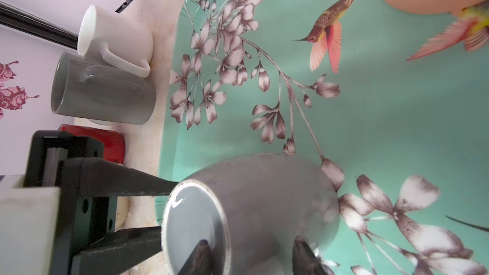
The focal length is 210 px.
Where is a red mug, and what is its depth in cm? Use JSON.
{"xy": [113, 140], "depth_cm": 38.3}
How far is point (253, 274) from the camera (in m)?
0.092
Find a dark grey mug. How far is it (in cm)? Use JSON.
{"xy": [96, 91], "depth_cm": 28.5}
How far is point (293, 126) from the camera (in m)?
0.193
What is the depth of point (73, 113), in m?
0.285
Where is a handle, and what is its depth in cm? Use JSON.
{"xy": [109, 56], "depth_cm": 30.6}
